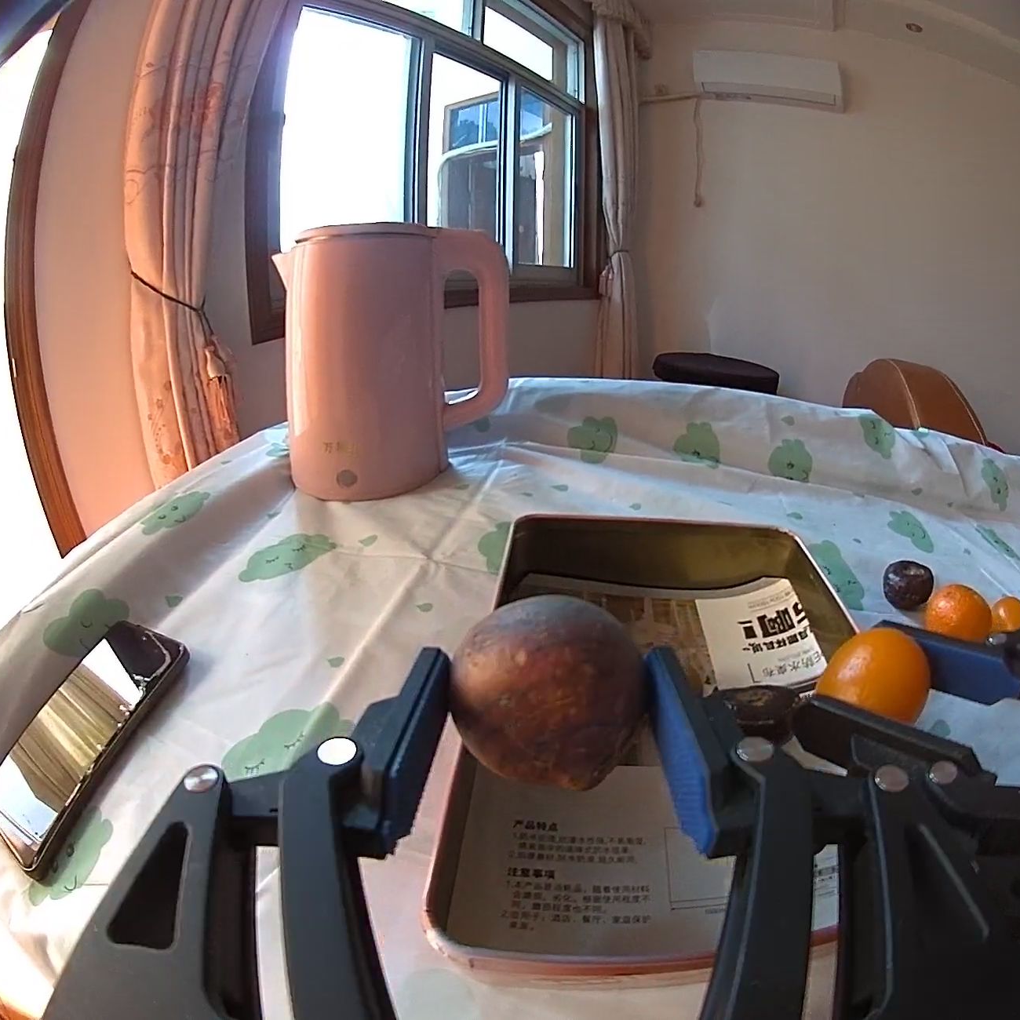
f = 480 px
- If the arm's fingers were set just wide enough for the pink kettle, would they be too wide for the brown fruit at <549, 699>?
- Yes.
- If a gripper carried one of them right in front of its camera, which would leave less of the scene visible, the dark wrinkled fruit at <906, 582> or the pink kettle?
- The pink kettle.
- An instruction says 'move ___ from the brown fruit at <549, 699> to reach the pink kettle' in the camera's view. Which word would make it wrong, left or right?
- Right.
- A sideways reach starts at the dark wrinkled fruit at <906, 582> and ends at the pink kettle. Which image direction is that, left or right?
- Left.
- If you spun the picture half a turn, which of the pink kettle or the dark wrinkled fruit at <906, 582> would sit higher in the frame?
- The dark wrinkled fruit.
